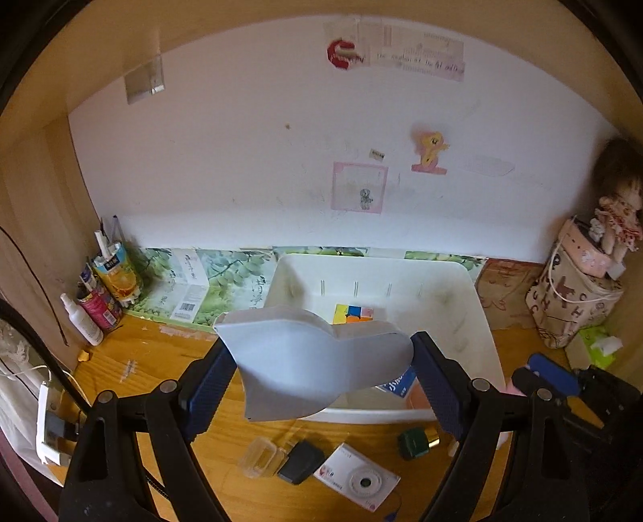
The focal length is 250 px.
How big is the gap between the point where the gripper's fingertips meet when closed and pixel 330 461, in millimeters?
208

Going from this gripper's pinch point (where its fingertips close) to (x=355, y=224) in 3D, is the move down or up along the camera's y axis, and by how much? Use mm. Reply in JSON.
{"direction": "up", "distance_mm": 99}

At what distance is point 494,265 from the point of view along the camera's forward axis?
1.208 feet

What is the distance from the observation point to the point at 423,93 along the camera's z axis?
21.8 cm

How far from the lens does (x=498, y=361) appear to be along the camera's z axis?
230 mm

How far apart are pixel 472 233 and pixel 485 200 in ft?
0.198

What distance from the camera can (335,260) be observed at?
0.393 meters

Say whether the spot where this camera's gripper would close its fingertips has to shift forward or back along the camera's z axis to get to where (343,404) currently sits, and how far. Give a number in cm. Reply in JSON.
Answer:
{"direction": "forward", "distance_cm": 16.0}

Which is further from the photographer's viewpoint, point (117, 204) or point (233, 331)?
point (117, 204)

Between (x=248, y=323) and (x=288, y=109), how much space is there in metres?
0.266

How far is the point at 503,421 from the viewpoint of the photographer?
0.168 ft

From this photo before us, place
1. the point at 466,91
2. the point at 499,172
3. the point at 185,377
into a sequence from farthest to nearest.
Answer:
1. the point at 499,172
2. the point at 466,91
3. the point at 185,377

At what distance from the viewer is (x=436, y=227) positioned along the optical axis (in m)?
0.339

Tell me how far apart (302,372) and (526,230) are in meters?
0.436

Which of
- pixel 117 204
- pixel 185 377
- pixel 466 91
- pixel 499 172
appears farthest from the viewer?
pixel 117 204

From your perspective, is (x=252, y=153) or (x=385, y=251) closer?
(x=252, y=153)

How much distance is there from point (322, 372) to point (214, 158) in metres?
0.318

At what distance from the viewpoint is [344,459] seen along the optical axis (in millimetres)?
221

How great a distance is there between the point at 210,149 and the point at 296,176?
0.129m

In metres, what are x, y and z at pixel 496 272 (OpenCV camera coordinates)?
(0.329, 0.006, 0.378)

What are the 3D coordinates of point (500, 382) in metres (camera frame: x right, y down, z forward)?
(0.213, 0.136, 0.212)

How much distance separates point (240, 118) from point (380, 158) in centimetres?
18.6

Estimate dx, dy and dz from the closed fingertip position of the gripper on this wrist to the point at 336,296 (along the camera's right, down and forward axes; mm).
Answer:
(26, 15, 307)

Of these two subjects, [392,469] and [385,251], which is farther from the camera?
[385,251]

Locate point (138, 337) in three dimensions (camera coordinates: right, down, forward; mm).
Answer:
(-355, 134, 367)

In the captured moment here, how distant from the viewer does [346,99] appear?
0.779 feet

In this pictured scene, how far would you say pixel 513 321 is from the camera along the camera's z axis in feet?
1.206
